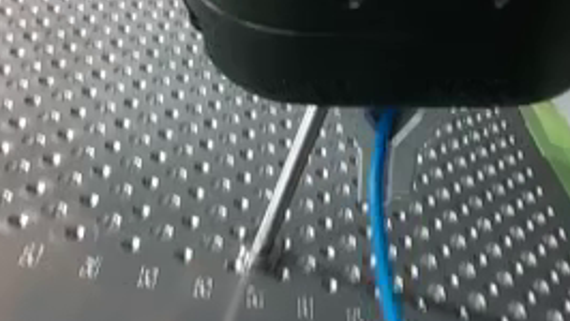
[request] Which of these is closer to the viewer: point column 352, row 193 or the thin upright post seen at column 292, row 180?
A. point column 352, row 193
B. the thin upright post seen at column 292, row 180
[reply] B.
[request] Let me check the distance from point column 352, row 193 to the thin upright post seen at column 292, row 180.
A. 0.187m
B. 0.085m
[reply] B.
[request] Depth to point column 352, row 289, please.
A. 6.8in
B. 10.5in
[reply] B.
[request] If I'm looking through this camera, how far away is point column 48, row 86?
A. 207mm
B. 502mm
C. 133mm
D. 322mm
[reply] D.
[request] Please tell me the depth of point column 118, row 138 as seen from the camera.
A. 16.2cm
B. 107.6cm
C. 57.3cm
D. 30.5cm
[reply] D.
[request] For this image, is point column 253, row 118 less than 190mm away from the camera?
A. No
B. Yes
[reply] A.
